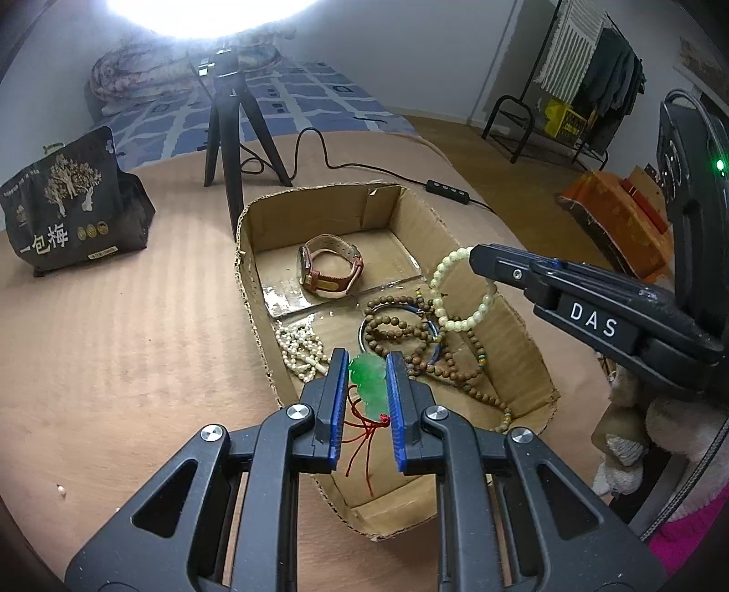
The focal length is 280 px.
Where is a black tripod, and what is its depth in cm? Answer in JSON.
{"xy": [231, 95], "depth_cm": 19.8}
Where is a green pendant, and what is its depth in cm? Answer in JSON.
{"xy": [368, 366], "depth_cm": 11.3}
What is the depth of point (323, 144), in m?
0.422
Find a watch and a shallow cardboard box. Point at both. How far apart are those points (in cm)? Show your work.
Watch: at (315, 282), depth ~ 22.6 cm
Shallow cardboard box: at (401, 237), depth ~ 29.6 cm
Offset in the image plane ~ 9.3 cm
Depth offset = 29.6 - 22.6 = 7.0 cm
Distance = sqrt(offset in the image plane**2 + depth offset**2) = sqrt(9.3**2 + 7.0**2) = 11.6 cm
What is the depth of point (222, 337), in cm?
20.7
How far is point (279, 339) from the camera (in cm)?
20.7
